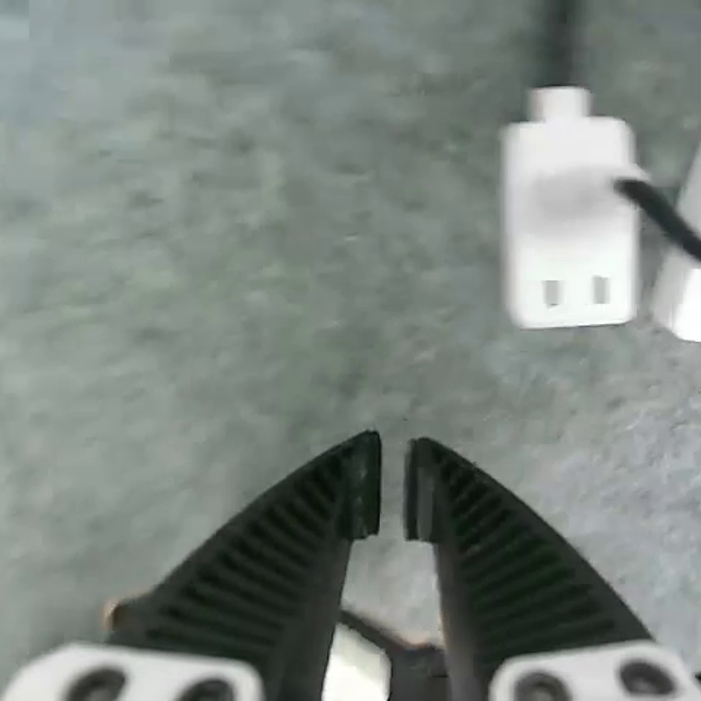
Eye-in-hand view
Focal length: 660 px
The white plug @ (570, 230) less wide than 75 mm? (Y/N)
Y
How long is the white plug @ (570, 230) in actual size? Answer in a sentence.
Along its longest axis, the white plug @ (570, 230) measures 57 mm.
